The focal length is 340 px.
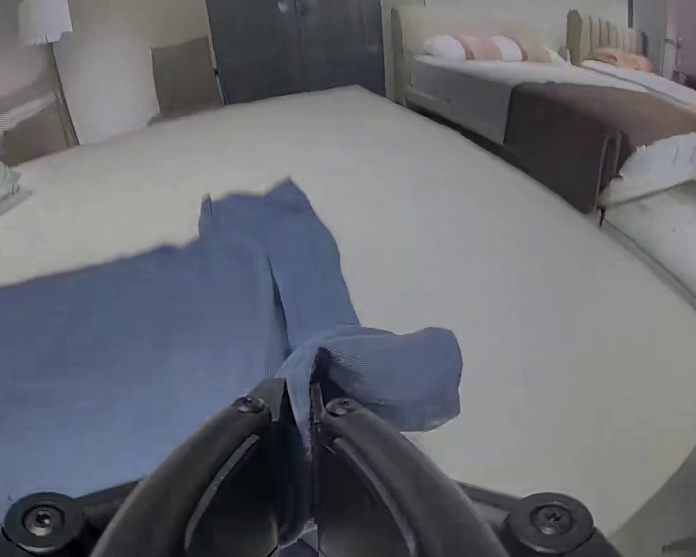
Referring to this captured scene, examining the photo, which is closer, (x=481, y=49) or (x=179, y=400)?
(x=179, y=400)

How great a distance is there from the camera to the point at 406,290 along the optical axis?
0.376 meters

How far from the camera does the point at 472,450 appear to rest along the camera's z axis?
23.9cm

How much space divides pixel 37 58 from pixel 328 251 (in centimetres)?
290.4

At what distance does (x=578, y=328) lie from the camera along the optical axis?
12.50 inches

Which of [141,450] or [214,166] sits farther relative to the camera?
[214,166]

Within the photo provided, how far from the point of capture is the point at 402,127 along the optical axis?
825 mm

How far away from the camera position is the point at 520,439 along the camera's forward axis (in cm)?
24.0

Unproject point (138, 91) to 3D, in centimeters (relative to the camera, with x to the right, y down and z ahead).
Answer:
(-164.4, -145.4, 208.8)

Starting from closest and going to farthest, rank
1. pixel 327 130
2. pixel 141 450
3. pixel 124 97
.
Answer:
pixel 141 450 < pixel 327 130 < pixel 124 97

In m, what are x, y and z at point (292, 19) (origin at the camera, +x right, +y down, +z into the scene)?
(-0.396, -2.055, 2.190)

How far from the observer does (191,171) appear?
0.676m

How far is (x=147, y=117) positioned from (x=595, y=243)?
2947 millimetres

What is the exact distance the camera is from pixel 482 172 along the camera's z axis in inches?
23.73

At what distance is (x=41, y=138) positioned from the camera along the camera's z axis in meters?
1.608

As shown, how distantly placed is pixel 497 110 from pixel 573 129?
565mm

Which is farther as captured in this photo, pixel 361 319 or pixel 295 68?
pixel 295 68

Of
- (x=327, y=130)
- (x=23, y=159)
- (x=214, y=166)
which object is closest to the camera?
(x=214, y=166)

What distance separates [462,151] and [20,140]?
8.204 ft

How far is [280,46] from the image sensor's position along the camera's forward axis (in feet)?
7.560

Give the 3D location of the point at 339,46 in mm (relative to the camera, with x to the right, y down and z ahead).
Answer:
(-25, -1932, 2440)

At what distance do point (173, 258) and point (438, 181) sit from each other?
0.446 m

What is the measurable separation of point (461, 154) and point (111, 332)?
0.686 metres
